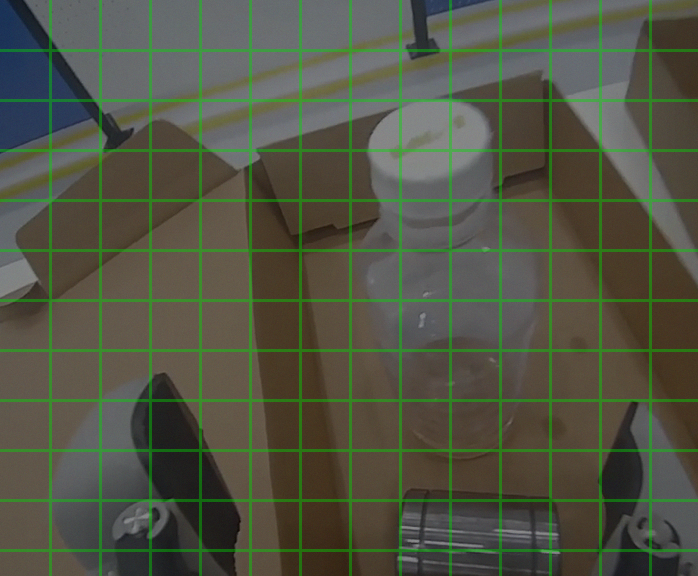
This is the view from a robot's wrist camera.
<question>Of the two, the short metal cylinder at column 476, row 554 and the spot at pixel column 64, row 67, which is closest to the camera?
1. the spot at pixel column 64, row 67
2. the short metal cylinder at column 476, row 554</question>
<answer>2. the short metal cylinder at column 476, row 554</answer>
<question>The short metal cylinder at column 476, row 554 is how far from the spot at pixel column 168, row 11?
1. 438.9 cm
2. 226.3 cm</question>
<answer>2. 226.3 cm</answer>
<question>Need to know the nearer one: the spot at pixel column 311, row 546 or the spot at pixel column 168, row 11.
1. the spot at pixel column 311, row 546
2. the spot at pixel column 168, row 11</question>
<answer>1. the spot at pixel column 311, row 546</answer>
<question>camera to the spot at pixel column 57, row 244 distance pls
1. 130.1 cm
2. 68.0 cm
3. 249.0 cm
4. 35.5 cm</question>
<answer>4. 35.5 cm</answer>
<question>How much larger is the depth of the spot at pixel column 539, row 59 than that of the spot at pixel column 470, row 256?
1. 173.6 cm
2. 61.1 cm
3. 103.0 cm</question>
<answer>1. 173.6 cm</answer>
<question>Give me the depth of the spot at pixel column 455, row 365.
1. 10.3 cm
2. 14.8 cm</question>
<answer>2. 14.8 cm</answer>
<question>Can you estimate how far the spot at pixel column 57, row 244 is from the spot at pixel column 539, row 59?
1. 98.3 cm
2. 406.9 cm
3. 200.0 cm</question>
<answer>3. 200.0 cm</answer>
